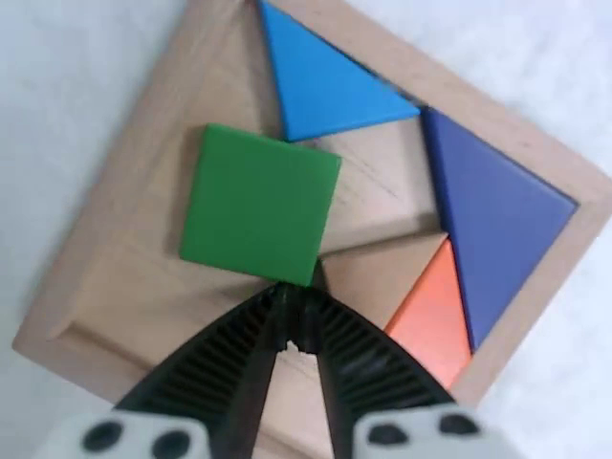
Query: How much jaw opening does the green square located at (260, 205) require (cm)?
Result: Around 3.7 centimetres.
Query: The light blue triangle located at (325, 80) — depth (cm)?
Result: Around 11.3 centimetres.
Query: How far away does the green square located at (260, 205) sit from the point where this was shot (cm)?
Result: Around 11.6 centimetres.
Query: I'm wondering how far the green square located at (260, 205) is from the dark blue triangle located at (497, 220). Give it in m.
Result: Around 0.064 metres.
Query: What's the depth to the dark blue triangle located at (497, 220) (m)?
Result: Around 0.117 metres.
